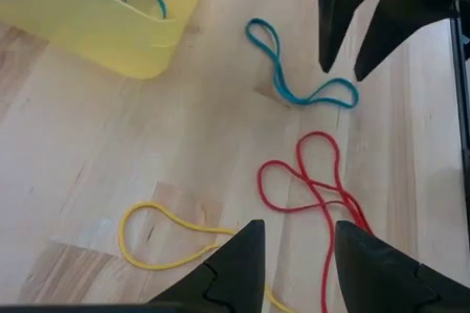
> how far should the hand go to the side and up or down to be in front of the translucent yellow bin at (113, 30)
0.097 m to the left, 0.067 m up
> Tool tip moves 0.16 m along its heading. Still short of the translucent yellow bin at (113, 30) afterwards? Return a boolean.
false
